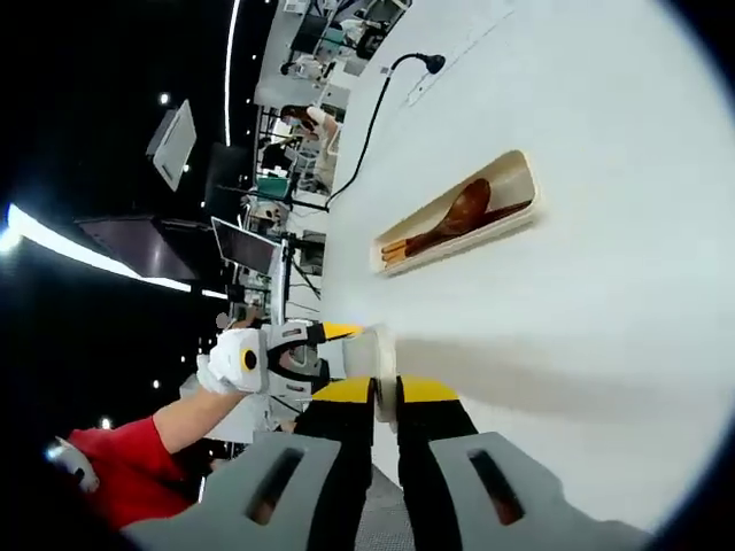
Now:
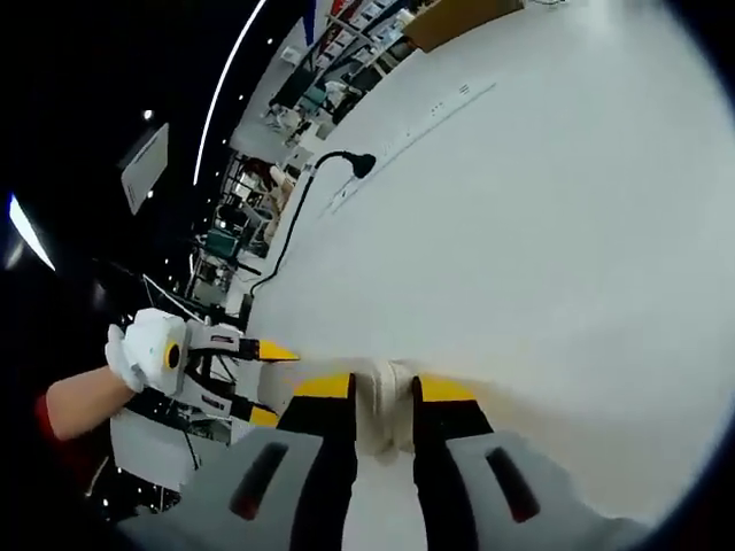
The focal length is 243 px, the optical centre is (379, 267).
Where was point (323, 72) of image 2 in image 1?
[334, 14]
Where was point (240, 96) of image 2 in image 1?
[253, 56]
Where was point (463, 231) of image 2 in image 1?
[543, 87]
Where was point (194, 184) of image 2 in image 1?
[228, 146]
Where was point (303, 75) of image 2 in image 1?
[314, 20]
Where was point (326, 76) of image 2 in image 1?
[338, 16]
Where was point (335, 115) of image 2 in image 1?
[359, 49]
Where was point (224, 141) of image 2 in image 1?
[248, 100]
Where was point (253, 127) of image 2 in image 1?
[275, 80]
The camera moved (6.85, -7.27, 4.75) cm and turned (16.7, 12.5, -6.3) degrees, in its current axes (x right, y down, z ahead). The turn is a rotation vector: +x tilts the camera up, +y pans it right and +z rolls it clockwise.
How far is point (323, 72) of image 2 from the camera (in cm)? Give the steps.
In image 1: (334, 14)
Lens distortion: too large to triangulate
Estimated depth ≈ 412.1 cm
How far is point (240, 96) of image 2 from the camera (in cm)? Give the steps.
In image 1: (253, 56)
Lens distortion: too large to triangulate
Estimated depth ≈ 412.5 cm
